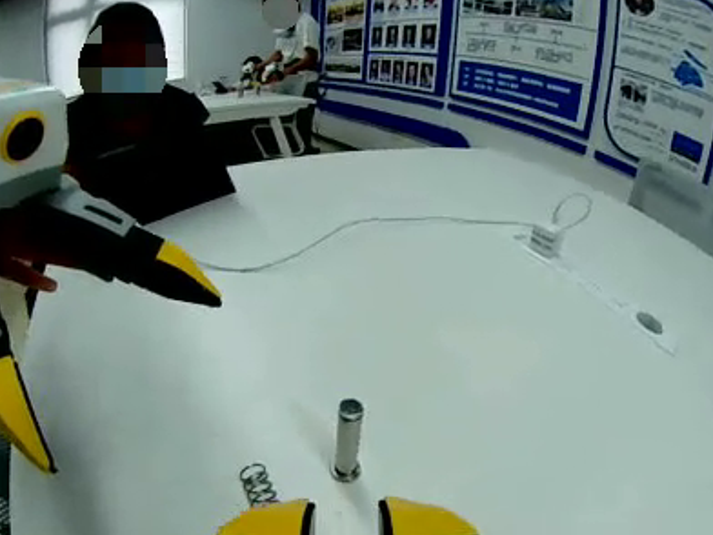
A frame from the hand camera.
Estimate the camera's range to the spot at pixel (x=224, y=24).
(1) 3.565 m
(2) 7.087 m
(3) 5.026 m
(4) 2.529 m
=> 1
Estimate the camera's range to the spot at pixel (x=662, y=217).
(1) 0.365 m
(2) 1.561 m
(3) 0.176 m
(4) 0.754 m
=> 4
Estimate the camera's range to the spot at pixel (x=288, y=171).
(1) 0.686 m
(2) 1.317 m
=> 1
Estimate the camera's range to the spot at pixel (x=168, y=510).
(1) 0.312 m
(2) 0.156 m
(3) 0.078 m
(4) 0.623 m
=> 2
Estimate the camera's range to the spot at pixel (x=306, y=159).
(1) 0.775 m
(2) 1.437 m
=> 1
Estimate the camera's range to the spot at pixel (x=581, y=226).
(1) 1.004 m
(2) 0.588 m
=> 2
In this image, is the spot at pixel (x=431, y=528) over 0.04 m away from the camera?
(1) No
(2) Yes
=> 2
